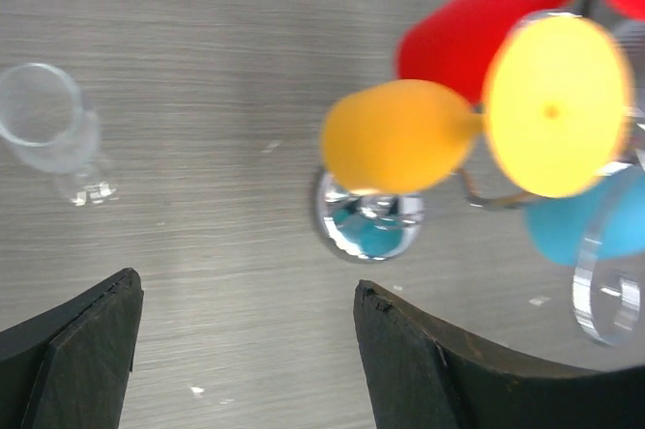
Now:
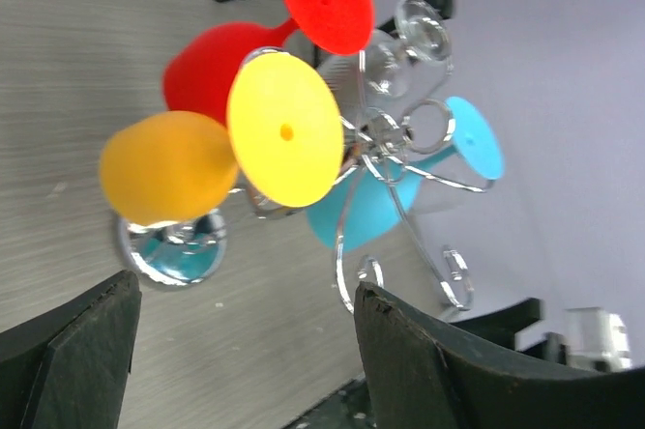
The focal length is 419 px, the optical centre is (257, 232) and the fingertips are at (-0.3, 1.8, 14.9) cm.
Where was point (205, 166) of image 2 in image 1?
[434, 140]
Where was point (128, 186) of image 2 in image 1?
[349, 151]
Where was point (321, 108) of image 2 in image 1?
[603, 86]
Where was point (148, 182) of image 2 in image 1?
[371, 148]
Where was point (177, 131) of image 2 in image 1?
[410, 100]
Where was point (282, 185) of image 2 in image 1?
[533, 169]
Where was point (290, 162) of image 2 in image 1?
[548, 145]
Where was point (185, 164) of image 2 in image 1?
[412, 135]
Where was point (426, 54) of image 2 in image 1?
out of view
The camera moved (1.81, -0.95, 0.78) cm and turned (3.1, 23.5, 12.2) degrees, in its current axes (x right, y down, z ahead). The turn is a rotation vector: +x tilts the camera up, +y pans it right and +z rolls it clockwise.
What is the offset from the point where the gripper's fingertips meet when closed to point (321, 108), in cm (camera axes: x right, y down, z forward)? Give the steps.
In image 1: (603, 86)
Lens distortion: too large to triangulate
Depth: about 22.0 cm
Right of the camera = (x - centre x) * depth / focal length = (321 - 257) * 22.0 / 419 = 3.4 cm
Down from the camera = (y - centre y) * depth / focal length = (108 - 232) * 22.0 / 419 = -6.5 cm
From the fingertips = (right, down, depth) - fingertips = (3.4, -6.5, 22.0) - (-0.3, 1.8, 14.9) = (3.7, -8.3, 7.1) cm
If I closed now, would that point be between the fingertips? no
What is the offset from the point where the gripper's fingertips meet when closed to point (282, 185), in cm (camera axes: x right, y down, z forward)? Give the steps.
In image 1: (533, 169)
Lens distortion: small
With the camera's turn undone = (533, 169) rotated by (-3.1, -23.5, -12.2) degrees = (316, 168)
Parallax in x = 316 - 282 = 34 px
Pixels from centre = 316 - 257 = 59 px
Depth = (focal length * move right - pixels from centre * move ahead) / parallax = (419 * 1.81 - 59 * 0.78) / 34 = (758.39 - 46.02) / 34 = 712.37 / 34 = 21.0 cm
Right of the camera = (x - centre x) * depth / focal length = (282 - 257) * 21.0 / 419 = 1.3 cm
Down from the camera = (y - centre y) * depth / focal length = (185 - 232) * 21.0 / 419 = -2.4 cm
From the fingertips = (right, down, depth) - fingertips = (1.3, -2.4, 21.0) - (-0.3, 1.8, 14.9) = (1.6, -4.2, 6.1) cm
If I closed now, would that point be between the fingertips? no
